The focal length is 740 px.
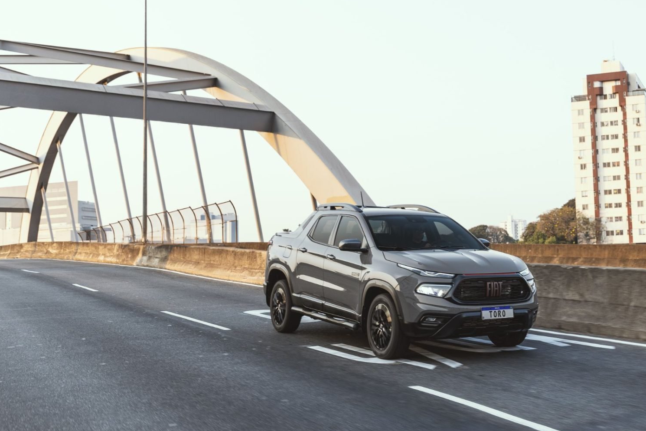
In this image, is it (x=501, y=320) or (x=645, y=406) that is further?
(x=501, y=320)

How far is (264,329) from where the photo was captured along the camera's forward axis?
36.6ft

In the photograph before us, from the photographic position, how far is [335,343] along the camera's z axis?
971 cm

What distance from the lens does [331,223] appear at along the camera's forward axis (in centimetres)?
1010

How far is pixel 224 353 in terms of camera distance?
8931 millimetres

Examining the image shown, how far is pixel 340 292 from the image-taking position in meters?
9.23

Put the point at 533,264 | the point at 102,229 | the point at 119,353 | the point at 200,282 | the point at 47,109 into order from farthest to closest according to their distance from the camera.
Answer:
the point at 102,229 → the point at 47,109 → the point at 200,282 → the point at 533,264 → the point at 119,353

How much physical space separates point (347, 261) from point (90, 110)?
2784 centimetres

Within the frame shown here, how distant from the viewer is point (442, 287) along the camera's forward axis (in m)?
7.94

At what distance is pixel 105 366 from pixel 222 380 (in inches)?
62.4

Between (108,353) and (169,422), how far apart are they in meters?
3.58

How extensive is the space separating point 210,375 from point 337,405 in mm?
1894

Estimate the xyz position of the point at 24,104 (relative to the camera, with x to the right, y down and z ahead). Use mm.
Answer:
(-13117, -4864, 32923)

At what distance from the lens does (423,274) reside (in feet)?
26.4

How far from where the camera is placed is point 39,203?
59553 mm

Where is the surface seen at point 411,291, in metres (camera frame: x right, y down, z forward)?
(0.96, 0.83, 8.03)

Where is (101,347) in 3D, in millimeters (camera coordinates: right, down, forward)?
(-2819, 1672, 9439)

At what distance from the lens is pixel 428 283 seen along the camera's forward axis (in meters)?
7.96

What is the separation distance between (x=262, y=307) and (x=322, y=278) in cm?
470

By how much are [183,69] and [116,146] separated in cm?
957

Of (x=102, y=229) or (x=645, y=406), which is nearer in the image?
(x=645, y=406)

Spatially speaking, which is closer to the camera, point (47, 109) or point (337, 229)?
point (337, 229)

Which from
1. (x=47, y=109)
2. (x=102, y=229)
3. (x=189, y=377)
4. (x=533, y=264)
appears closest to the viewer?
(x=189, y=377)
